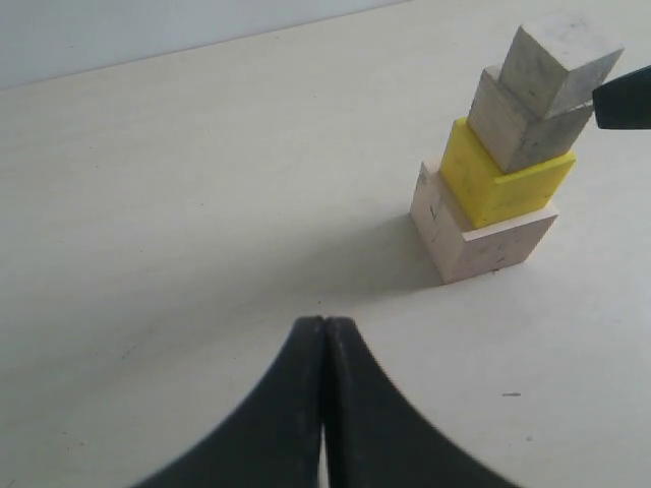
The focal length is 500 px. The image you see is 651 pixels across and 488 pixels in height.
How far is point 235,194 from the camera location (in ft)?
1.623

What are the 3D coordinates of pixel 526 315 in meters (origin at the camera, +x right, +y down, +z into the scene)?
(0.170, 0.079, 0.422)

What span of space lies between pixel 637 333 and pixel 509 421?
0.135m

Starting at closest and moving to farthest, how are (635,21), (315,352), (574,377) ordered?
(315,352)
(574,377)
(635,21)

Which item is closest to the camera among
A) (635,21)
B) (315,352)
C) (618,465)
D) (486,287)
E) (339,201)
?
(315,352)

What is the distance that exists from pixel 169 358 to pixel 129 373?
0.104 ft

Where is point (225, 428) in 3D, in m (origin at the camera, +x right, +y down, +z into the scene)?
(-0.014, 0.029, 0.072)

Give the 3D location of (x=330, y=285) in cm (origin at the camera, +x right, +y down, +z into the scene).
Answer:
(0.6, 5.6, 44.0)

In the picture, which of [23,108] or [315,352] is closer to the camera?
[315,352]

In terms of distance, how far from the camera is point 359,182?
0.500 m

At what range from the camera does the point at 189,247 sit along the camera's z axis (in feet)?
1.519

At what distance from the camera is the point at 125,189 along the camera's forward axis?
1.642 ft

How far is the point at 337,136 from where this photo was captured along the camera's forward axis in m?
0.534

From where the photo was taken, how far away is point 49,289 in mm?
443

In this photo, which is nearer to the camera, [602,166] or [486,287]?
[486,287]

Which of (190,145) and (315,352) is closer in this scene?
(315,352)

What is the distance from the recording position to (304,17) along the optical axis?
0.628 metres

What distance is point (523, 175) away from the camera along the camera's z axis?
330mm

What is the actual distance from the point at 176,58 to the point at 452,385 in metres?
0.475

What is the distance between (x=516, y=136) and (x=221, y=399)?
0.285 metres

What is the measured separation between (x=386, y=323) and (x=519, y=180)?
162 millimetres

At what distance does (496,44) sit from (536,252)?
0.286 metres

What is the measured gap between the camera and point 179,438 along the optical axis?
0.376m
